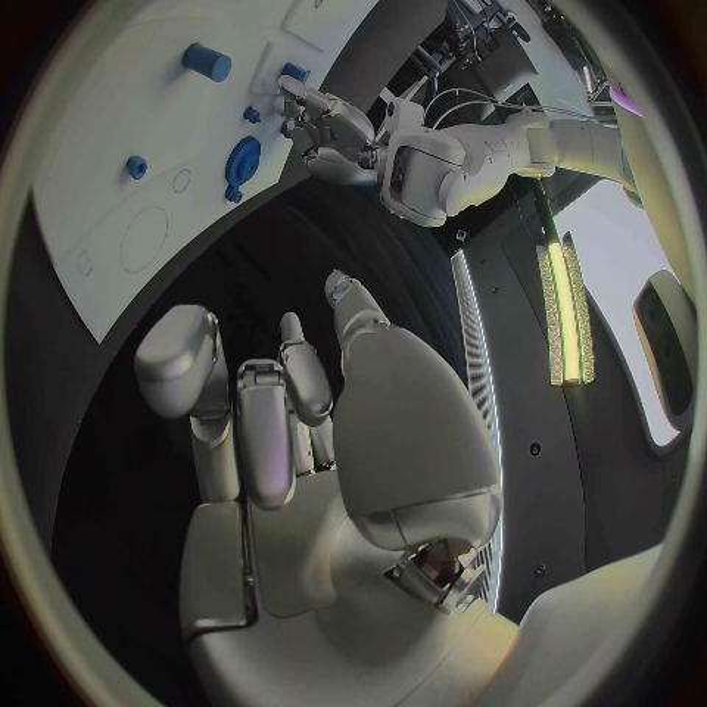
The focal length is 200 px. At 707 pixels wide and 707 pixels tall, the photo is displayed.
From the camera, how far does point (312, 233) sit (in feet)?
2.615

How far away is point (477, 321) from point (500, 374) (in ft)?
1.866

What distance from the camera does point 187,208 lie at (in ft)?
0.538

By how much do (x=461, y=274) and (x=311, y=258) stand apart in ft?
7.061

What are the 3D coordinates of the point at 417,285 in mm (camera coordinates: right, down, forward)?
(509, -407, 1369)

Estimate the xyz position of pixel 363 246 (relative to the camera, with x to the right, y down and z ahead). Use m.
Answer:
(0.083, -0.481, 1.043)

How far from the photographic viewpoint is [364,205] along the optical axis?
130.7 cm

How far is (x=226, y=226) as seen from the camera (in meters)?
0.294

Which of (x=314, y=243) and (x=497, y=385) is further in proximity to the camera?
(x=497, y=385)

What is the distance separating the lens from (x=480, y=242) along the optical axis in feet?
7.059

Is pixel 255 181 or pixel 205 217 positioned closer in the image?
pixel 205 217

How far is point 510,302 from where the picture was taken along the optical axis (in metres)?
1.433

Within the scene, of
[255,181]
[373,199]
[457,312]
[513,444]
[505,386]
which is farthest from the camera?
[457,312]

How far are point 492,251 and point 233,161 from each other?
268.9 cm

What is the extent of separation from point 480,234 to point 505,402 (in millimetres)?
2083

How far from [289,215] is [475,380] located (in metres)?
1.579

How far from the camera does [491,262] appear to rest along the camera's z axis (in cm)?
184.9

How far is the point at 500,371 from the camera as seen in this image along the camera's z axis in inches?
49.65

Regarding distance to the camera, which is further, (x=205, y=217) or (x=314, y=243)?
(x=314, y=243)

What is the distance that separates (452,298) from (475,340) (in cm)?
52.1

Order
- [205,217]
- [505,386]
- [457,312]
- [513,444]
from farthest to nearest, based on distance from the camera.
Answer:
[457,312]
[505,386]
[513,444]
[205,217]

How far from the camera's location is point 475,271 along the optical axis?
2012 mm

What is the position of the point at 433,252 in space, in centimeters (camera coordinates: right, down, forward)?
(100.6, -95.8, 209.0)
